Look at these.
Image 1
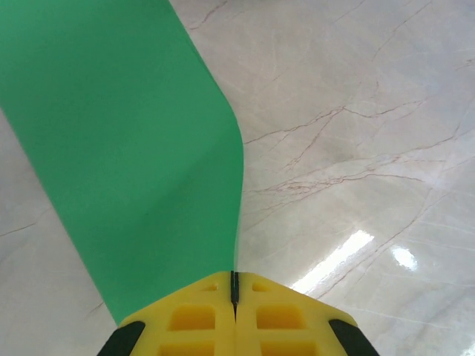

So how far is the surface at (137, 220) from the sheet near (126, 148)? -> 3.5 cm
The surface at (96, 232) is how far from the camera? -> 13.7 cm
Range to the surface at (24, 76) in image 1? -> 14.0 cm
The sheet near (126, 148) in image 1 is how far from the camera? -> 14.1 cm
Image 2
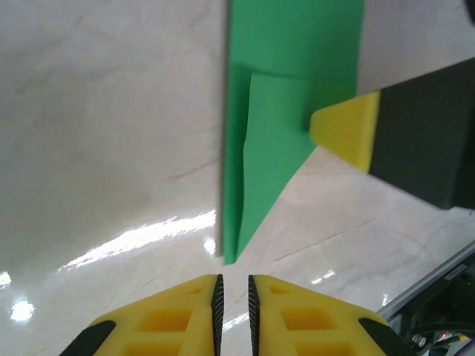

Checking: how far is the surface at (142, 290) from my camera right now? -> 13.0 cm
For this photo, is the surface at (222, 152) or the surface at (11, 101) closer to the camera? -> the surface at (11, 101)
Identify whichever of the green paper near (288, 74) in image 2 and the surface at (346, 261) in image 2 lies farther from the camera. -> the surface at (346, 261) in image 2
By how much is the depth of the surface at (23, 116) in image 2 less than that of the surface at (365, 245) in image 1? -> 5.3 cm
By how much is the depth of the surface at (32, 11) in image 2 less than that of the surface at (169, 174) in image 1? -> 5.0 cm
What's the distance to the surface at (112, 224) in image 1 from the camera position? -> 13.8 cm
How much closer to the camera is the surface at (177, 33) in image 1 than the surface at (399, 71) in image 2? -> 5.6 cm
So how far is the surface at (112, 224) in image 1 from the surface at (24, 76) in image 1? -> 8.4 cm
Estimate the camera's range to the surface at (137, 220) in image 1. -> 13.8 cm
